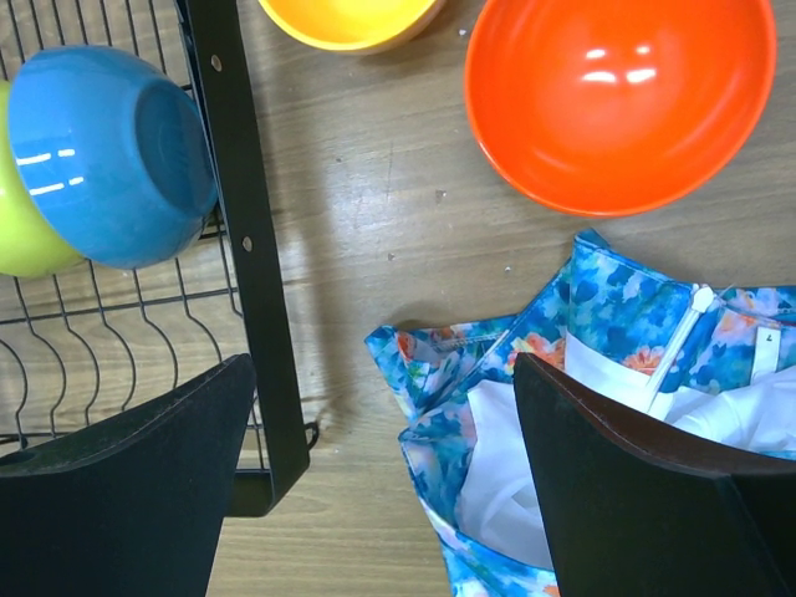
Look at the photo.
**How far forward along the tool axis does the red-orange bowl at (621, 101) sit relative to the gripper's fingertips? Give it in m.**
roughly 0.136 metres

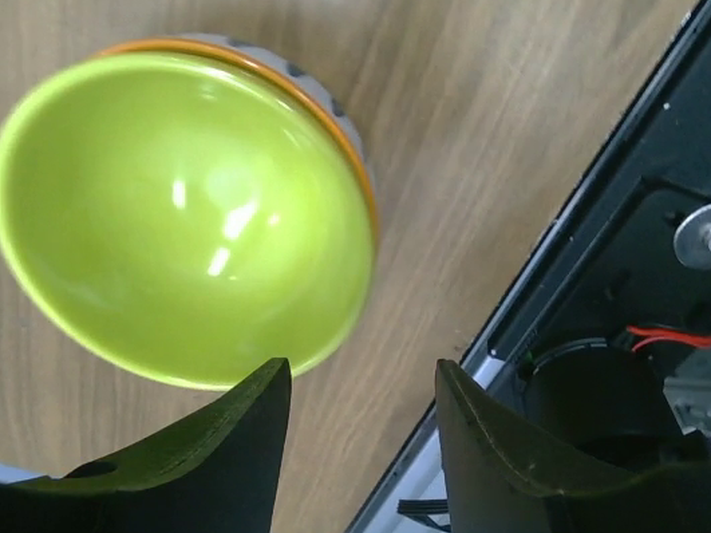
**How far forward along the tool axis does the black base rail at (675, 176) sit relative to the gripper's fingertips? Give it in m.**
roughly 0.087 metres

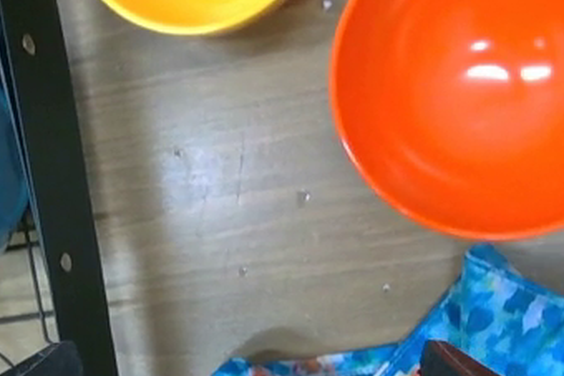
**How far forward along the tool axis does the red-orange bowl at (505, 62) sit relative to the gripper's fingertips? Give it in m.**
roughly 0.131 metres

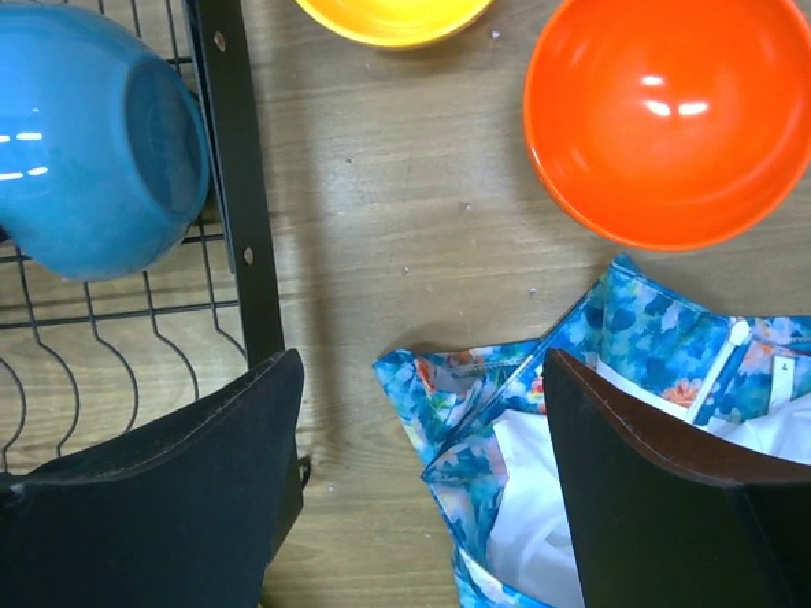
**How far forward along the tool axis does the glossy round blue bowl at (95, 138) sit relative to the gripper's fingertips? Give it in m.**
roughly 0.087 metres

